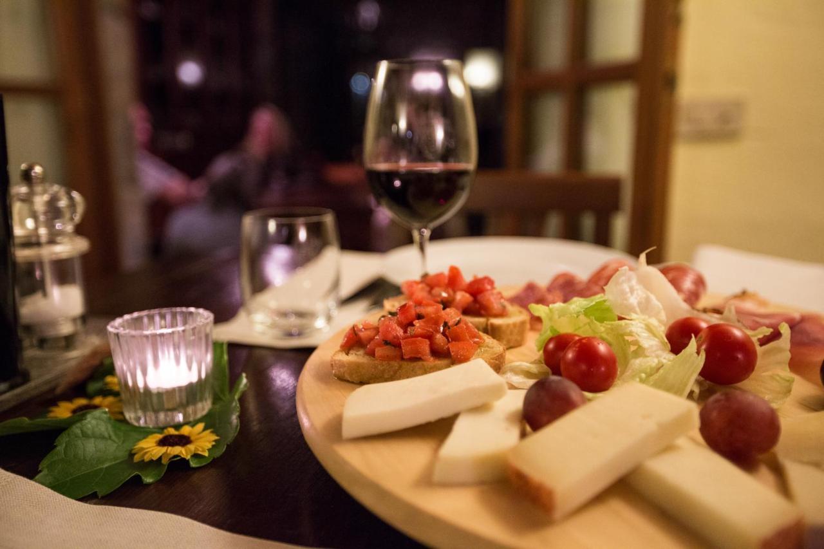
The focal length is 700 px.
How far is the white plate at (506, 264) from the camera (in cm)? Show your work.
Edge pixels: (384, 257), (631, 259)
True size: about 23.1 cm
Apparent size = sqrt((631 - 384)^2 + (259 - 257)^2) = 247 px
Distance from the camera = focal length * true size / apparent size = 700 * 23.1 / 247 = 65.5 cm
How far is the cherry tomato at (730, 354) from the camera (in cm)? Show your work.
Edge pixels: (725, 322), (725, 386)
True size: about 3.2 cm
Apparent size = 386 - 322 = 64 px
Distance from the camera = focal length * true size / apparent size = 700 * 3.2 / 64 = 35.0 cm
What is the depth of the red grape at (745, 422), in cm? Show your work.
Edge pixels: (699, 427), (781, 427)
True size: about 3.3 cm
Apparent size = 781 - 699 = 82 px
Distance from the camera = focal length * true size / apparent size = 700 * 3.3 / 82 = 28.2 cm
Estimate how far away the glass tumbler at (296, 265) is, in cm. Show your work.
Edge pixels: (293, 207), (293, 337)
True size: about 9.4 cm
Apparent size = 337 - 207 = 130 px
Distance from the camera = focal length * true size / apparent size = 700 * 9.4 / 130 = 50.6 cm
